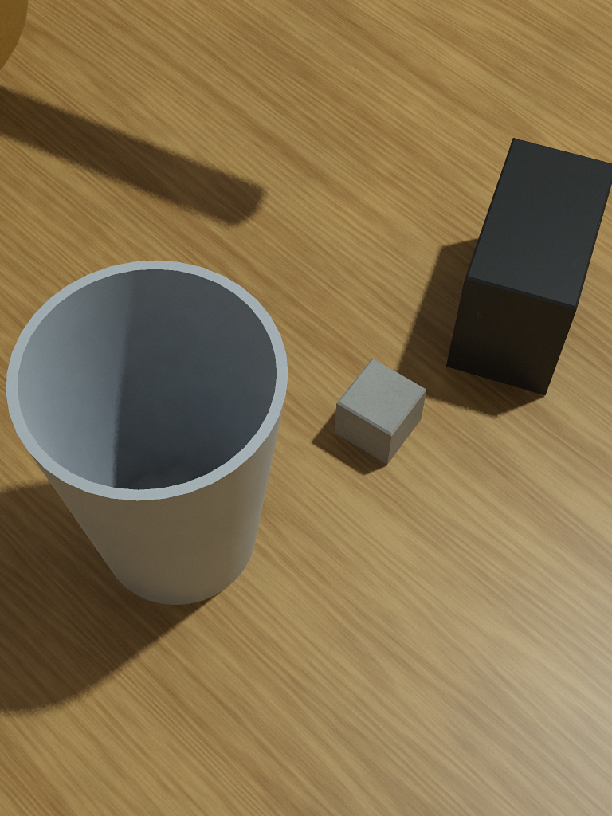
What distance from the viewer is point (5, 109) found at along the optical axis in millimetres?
504

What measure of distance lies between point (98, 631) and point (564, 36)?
0.330 m

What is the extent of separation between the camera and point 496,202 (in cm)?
40.9

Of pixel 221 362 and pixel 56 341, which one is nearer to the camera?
pixel 56 341

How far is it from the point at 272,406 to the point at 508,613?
131 millimetres

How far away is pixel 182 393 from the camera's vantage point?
0.382m

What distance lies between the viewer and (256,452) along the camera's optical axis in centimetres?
30.9

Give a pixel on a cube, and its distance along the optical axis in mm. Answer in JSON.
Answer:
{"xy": [379, 410], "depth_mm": 407}

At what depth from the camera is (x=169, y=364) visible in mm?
370

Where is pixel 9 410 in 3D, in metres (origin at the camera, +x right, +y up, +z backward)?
(-0.077, -0.001, -0.312)

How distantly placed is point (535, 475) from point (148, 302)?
156 mm

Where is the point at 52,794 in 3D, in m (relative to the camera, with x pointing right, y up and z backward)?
(-0.077, -0.118, -0.365)

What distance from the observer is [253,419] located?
1.197 feet

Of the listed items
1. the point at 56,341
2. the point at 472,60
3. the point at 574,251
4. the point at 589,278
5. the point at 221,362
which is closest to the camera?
the point at 56,341

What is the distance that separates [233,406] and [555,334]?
113mm

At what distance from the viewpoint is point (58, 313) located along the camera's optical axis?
33.2cm

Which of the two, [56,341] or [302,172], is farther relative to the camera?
[302,172]

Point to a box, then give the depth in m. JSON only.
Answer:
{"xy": [529, 265], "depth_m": 0.396}

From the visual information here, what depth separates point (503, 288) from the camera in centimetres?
39.2
